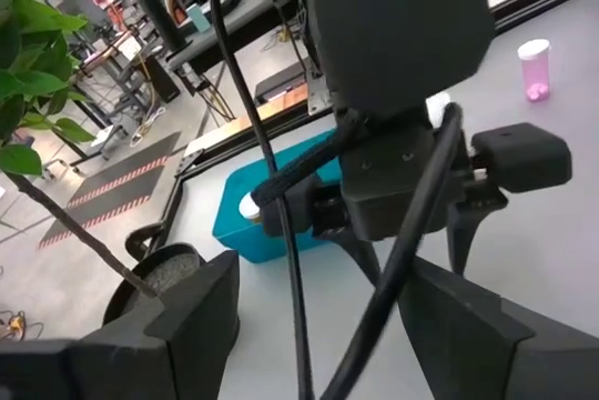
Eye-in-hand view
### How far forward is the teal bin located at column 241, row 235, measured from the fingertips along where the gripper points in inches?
Close to 10.7 inches.

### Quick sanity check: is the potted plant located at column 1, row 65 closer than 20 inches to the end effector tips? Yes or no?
Yes.

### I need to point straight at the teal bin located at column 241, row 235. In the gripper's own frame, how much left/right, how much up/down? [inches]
You'd move 2.4 inches left and 4.6 inches down.

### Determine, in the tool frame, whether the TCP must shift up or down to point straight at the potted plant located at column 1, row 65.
It's up.

